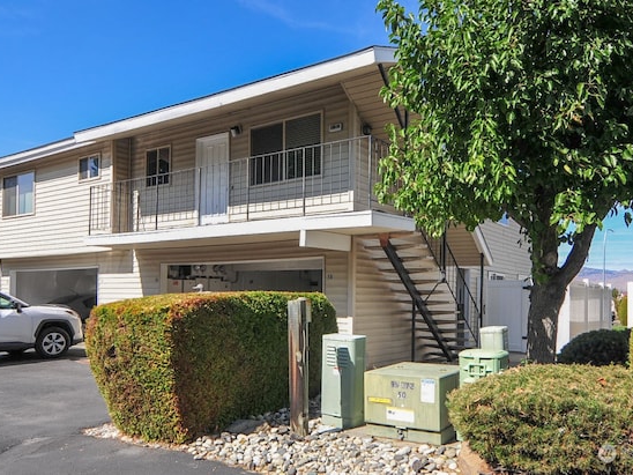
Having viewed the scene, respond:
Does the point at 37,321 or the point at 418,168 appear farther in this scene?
the point at 37,321

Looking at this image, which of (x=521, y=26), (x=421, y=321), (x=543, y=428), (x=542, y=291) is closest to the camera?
(x=543, y=428)

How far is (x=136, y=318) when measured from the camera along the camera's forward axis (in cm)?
624

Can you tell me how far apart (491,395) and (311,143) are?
776cm

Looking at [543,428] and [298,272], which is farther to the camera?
[298,272]

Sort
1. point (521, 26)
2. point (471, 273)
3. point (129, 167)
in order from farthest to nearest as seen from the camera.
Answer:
point (471, 273)
point (129, 167)
point (521, 26)

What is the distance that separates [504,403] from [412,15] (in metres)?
3.60

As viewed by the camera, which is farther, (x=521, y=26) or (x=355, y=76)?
(x=355, y=76)

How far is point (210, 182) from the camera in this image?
12864mm

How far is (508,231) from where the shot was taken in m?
19.5

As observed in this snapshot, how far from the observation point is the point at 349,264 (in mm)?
10671

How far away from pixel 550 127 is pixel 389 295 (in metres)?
7.19

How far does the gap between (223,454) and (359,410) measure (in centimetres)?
166

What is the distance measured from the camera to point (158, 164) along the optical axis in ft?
45.8

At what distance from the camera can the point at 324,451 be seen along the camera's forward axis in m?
5.76

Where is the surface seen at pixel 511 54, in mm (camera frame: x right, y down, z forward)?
(1573, -1475, 4618)

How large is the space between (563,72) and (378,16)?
1.95 m

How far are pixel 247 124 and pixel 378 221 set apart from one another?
437cm

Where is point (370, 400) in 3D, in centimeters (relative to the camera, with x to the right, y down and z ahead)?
(60, 181, 636)

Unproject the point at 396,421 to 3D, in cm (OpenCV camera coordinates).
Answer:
(86, 196, 609)

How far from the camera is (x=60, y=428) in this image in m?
7.17

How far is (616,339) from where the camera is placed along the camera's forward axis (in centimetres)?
772

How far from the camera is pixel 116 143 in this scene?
14346mm
